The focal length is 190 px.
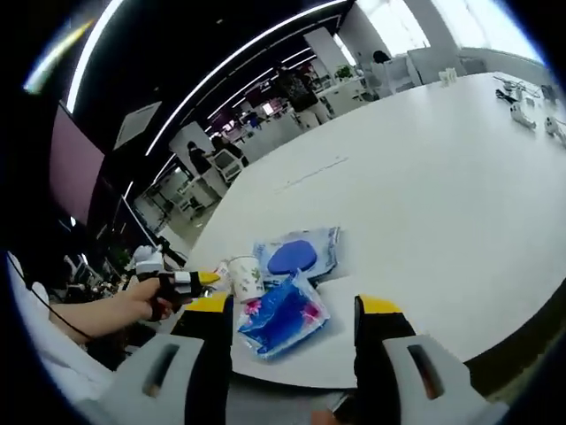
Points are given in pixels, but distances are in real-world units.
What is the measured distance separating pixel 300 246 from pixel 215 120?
3.726m

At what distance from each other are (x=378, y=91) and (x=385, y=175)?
2733 millimetres

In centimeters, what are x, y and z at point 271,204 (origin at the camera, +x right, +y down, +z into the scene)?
(-6.8, -3.6, 61.9)

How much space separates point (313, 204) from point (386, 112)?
0.605 meters

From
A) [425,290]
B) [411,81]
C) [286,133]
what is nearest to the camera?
[425,290]

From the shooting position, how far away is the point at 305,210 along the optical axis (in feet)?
1.586

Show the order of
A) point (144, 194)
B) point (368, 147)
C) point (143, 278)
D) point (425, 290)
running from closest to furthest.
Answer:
point (425, 290) < point (143, 278) < point (368, 147) < point (144, 194)

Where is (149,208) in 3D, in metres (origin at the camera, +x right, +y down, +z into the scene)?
(-4.070, -0.208, 4.178)

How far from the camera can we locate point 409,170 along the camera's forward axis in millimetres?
360

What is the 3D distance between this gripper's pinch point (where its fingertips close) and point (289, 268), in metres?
0.225

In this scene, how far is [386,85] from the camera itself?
1841 mm

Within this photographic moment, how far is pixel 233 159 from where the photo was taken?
293.9 centimetres

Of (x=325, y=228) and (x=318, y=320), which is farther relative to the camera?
(x=325, y=228)

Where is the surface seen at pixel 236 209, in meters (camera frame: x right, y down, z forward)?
(-0.240, -0.028, 0.789)

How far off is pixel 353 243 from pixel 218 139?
3.341 m

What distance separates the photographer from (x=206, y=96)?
13.323 feet

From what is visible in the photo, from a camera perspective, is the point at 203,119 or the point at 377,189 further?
the point at 203,119

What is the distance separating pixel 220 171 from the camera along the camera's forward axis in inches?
123.23

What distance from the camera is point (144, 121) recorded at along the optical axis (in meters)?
2.318

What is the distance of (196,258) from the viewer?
678 millimetres

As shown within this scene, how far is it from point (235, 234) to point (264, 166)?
53.0 cm

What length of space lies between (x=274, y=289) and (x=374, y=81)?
308.6 centimetres

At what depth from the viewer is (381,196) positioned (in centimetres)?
36.1

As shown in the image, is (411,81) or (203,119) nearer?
(411,81)

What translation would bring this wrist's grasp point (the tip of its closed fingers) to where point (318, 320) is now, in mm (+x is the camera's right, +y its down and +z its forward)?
(26, 89, 98)

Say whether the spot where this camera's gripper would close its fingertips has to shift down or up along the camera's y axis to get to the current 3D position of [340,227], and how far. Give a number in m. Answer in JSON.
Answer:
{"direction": "up", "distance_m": 0.032}

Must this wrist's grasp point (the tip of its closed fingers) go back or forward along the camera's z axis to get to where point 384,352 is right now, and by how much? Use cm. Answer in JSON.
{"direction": "back", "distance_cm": 7.7}
